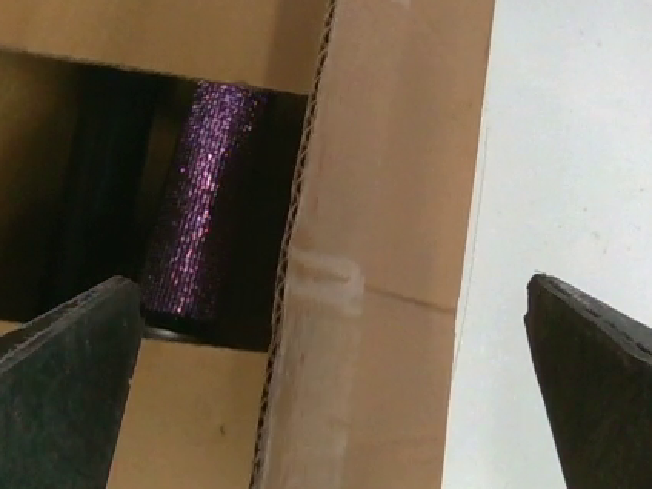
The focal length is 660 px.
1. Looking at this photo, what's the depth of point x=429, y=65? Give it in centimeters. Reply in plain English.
From the lens, point x=429, y=65 is about 20.4 cm away.
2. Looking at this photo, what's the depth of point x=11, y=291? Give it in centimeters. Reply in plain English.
From the lens, point x=11, y=291 is about 31.0 cm away.
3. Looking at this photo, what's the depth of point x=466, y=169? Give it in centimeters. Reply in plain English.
From the lens, point x=466, y=169 is about 23.1 cm away.
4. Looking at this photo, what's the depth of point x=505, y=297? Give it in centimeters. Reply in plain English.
From the lens, point x=505, y=297 is about 35.8 cm away.
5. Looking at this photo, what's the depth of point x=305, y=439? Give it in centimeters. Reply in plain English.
From the lens, point x=305, y=439 is about 16.2 cm away.
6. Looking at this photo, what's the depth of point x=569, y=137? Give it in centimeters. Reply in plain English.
From the lens, point x=569, y=137 is about 37.0 cm away.
